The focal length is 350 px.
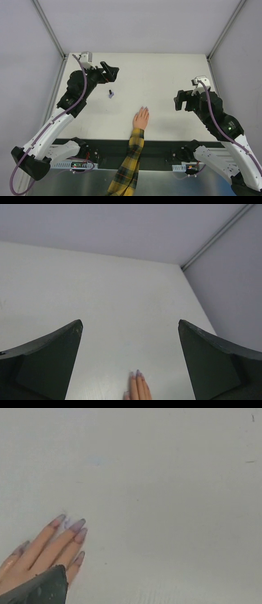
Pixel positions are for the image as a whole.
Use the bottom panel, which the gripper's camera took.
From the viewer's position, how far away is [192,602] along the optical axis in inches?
16.03

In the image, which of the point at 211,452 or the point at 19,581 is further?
the point at 211,452

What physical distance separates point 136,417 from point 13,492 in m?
0.199

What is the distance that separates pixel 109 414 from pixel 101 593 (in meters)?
0.255

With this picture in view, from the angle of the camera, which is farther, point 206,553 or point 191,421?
point 191,421

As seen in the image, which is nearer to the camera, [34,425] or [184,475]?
[184,475]

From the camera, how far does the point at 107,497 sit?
1.552 feet

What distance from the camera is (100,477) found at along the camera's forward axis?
485 millimetres

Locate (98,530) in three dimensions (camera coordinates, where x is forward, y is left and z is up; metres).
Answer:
(0.458, 0.041, -0.032)

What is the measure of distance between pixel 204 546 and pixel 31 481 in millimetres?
251

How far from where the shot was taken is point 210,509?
1.462 feet

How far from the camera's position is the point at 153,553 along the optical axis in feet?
1.432

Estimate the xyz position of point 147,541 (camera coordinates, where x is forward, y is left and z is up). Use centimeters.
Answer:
(44.3, -2.2, -4.5)

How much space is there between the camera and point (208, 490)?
456 millimetres

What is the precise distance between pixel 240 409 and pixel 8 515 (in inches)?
13.91

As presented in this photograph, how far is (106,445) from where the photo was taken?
501mm

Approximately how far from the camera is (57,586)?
0.465 ft
